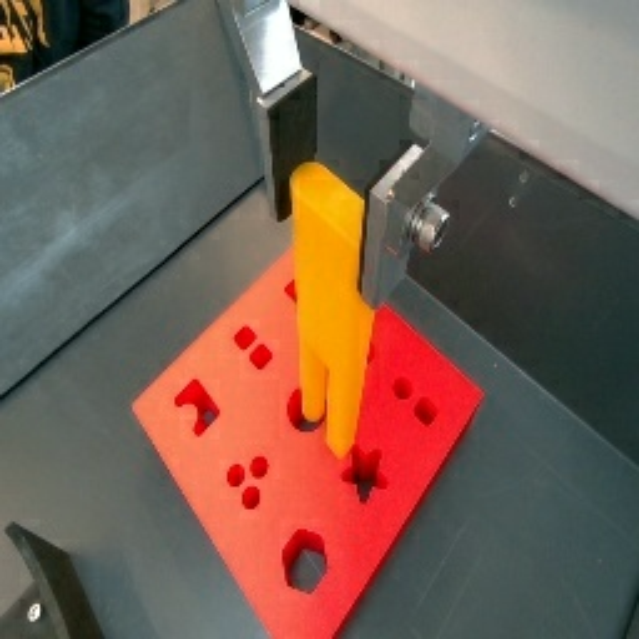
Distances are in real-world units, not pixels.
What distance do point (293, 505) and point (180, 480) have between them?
0.097 m

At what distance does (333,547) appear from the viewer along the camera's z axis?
11.76 inches

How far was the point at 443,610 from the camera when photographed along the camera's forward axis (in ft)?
1.044

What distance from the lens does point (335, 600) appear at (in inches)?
11.12

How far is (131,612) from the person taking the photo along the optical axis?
0.329 metres

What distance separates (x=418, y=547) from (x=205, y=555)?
0.189 m

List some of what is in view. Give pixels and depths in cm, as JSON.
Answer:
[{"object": "block", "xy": [333, 290], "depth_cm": 16.2}, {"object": "red board", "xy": [238, 425], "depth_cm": 34.9}]

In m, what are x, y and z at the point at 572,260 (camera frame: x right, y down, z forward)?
(0.235, -0.040, 0.348)

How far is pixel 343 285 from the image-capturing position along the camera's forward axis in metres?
0.155

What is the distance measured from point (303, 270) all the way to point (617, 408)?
13.87 inches

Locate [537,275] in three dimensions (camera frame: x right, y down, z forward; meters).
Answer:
(0.218, -0.032, 0.374)

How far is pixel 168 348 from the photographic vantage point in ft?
1.478

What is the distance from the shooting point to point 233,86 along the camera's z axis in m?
0.564

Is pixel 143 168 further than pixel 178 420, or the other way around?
pixel 143 168

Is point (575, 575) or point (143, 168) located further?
point (143, 168)

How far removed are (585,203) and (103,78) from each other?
546 millimetres

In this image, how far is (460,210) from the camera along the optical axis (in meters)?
0.409

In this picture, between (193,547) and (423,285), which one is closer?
(193,547)
